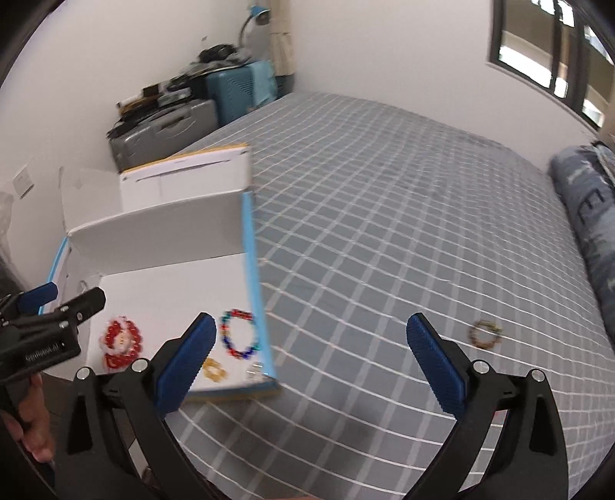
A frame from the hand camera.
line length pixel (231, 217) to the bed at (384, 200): 0.35 m
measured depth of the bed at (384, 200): 0.52 m
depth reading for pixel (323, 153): 0.67 m
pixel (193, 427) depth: 0.19 m
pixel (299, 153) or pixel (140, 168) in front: pixel (140, 168)
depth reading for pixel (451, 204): 0.53 m
